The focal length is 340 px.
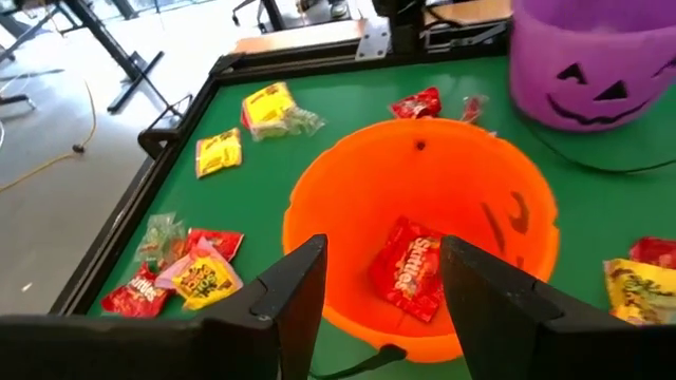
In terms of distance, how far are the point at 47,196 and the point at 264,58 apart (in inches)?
87.66

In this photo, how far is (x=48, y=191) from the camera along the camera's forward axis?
2128 mm

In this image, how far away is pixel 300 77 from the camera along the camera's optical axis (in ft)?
1.984

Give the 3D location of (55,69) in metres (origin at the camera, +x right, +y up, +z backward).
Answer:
(-2.794, 1.213, -3.309)

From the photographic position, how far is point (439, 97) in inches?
19.07

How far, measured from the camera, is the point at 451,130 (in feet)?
0.888

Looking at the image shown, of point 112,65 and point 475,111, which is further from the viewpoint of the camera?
point 112,65

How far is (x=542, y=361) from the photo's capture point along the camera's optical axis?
5.7 cm

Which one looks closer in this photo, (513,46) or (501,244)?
(501,244)

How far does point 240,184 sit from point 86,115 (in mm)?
2833

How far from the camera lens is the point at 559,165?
374 mm

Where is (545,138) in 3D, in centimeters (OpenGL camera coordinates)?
(24.0, 6.4, -39.8)

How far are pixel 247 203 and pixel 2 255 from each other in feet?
7.432

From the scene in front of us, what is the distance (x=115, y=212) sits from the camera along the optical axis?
1.846 meters

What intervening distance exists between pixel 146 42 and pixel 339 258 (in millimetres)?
3634

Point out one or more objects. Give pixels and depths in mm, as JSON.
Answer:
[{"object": "red packet", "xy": [410, 268], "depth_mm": 330}, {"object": "orange bucket", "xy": [316, 181], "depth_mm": 279}]

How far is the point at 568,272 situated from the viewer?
307mm

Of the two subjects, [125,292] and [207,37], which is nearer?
[125,292]
